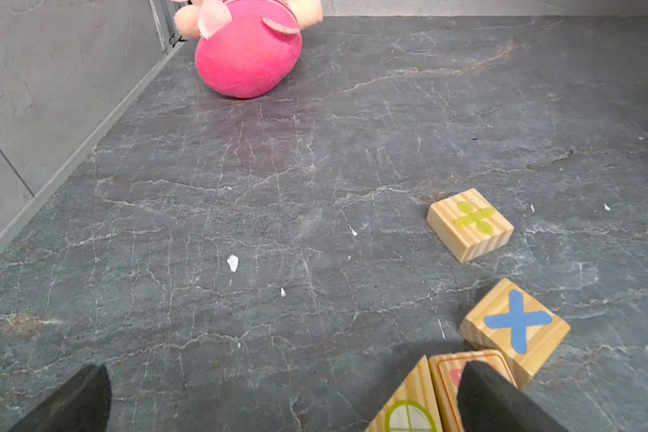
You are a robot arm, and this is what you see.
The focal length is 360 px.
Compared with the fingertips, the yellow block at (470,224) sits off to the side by 9.6 centimetres right.
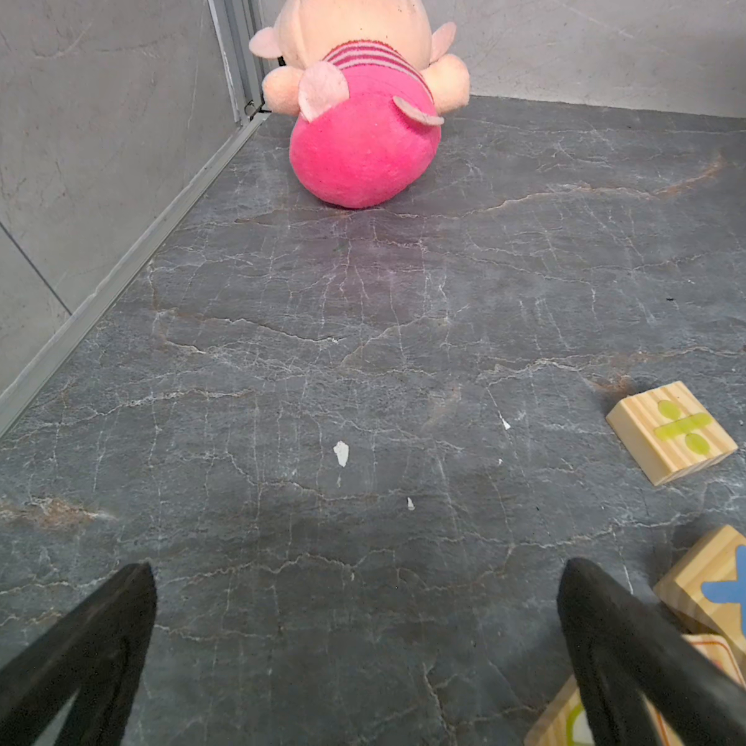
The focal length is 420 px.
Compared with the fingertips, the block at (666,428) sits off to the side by 11.8 centimetres right.
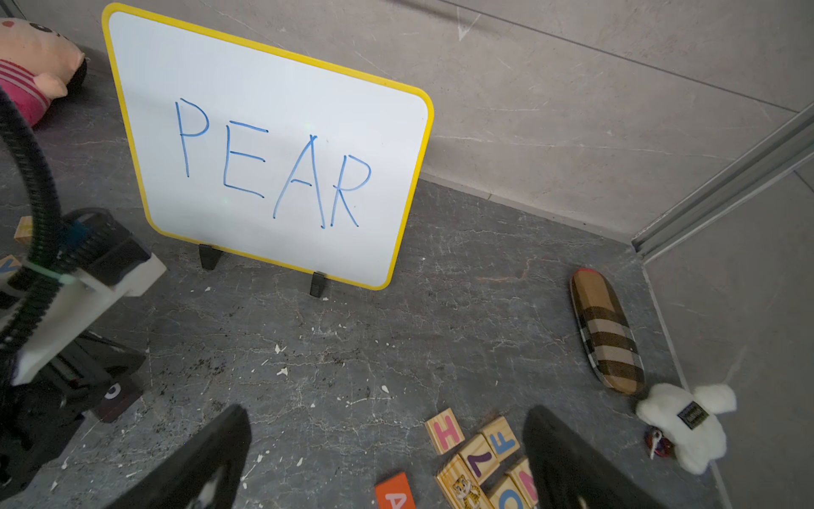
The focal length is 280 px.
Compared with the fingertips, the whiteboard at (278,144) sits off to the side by 11.5 centimetres left.
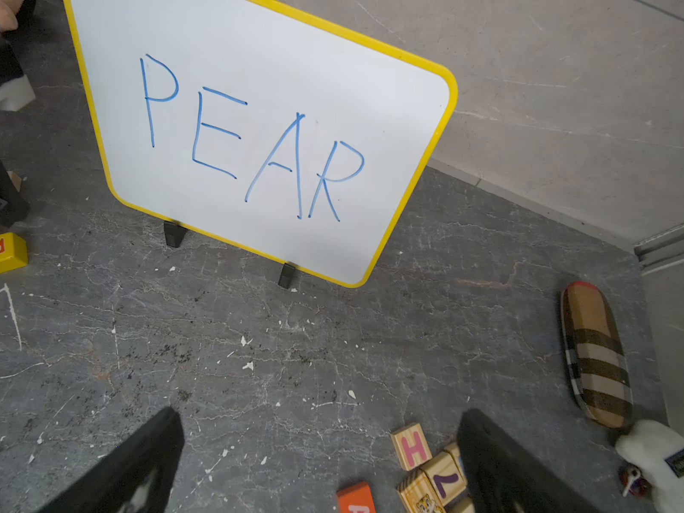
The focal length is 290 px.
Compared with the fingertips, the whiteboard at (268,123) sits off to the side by 5.0 centimetres left.
